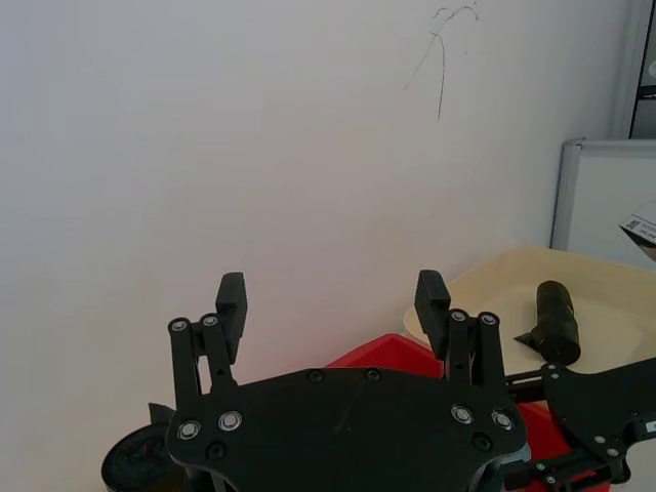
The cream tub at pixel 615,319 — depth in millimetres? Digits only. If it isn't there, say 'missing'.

590

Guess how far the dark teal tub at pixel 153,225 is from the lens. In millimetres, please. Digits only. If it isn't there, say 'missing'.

missing

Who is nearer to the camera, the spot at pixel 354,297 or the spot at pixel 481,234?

spot at pixel 354,297

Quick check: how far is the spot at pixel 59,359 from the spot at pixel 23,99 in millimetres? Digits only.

208

